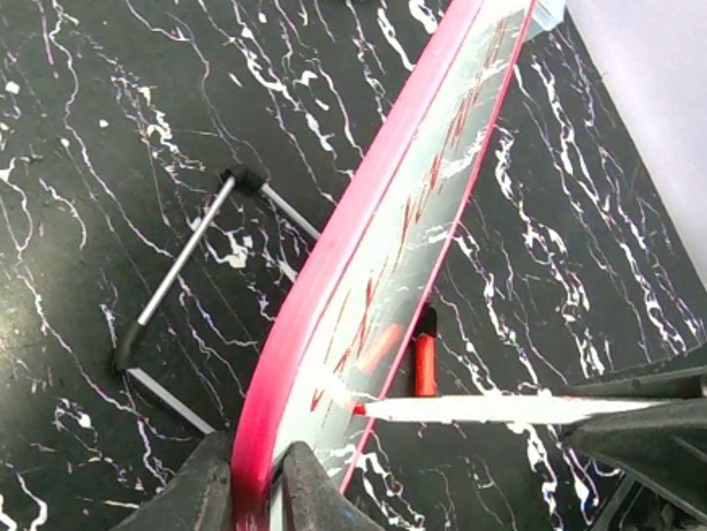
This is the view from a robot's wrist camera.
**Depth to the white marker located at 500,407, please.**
Roughly 26.3 centimetres.

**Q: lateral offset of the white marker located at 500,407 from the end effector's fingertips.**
Roughly 9.0 centimetres to the right.

